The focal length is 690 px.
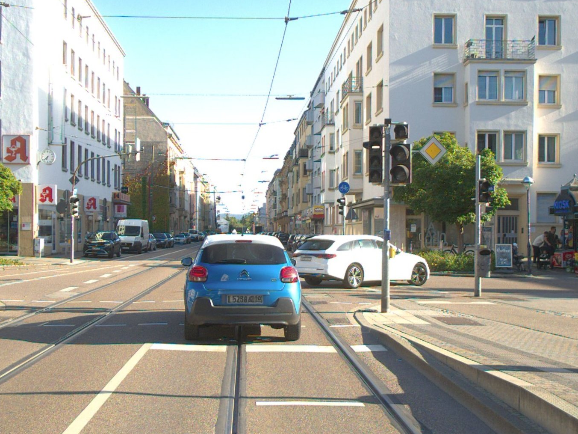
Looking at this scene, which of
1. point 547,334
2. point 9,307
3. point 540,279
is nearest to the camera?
point 547,334

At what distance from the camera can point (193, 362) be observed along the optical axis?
8205mm

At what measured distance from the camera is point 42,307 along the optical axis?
14.3 m

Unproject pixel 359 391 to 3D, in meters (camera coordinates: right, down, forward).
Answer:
(0.69, 1.62, 6.74)

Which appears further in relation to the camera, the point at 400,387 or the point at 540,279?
the point at 540,279

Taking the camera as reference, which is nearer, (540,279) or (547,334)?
(547,334)

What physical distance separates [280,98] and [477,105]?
36.3 ft

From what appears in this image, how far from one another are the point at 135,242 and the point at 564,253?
3003 cm

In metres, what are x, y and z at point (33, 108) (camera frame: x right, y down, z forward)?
(-14.36, -5.81, 38.37)

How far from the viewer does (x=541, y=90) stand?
4047cm

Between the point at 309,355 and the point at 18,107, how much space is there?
3422 centimetres

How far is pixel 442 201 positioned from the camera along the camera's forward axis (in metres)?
29.7

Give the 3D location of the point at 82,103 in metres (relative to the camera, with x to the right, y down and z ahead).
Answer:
(-15.01, -7.84, 49.86)

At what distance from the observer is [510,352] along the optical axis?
7.90 meters

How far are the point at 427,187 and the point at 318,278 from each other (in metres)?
11.4

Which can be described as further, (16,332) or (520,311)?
(520,311)

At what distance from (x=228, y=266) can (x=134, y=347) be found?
1627 millimetres

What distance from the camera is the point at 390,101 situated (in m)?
39.6

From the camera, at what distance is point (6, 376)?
24.7ft

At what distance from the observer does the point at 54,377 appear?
726cm

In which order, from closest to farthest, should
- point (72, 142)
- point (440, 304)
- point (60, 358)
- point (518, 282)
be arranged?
point (60, 358)
point (440, 304)
point (518, 282)
point (72, 142)

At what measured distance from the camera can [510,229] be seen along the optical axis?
4046 centimetres

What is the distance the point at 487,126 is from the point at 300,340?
3209 centimetres
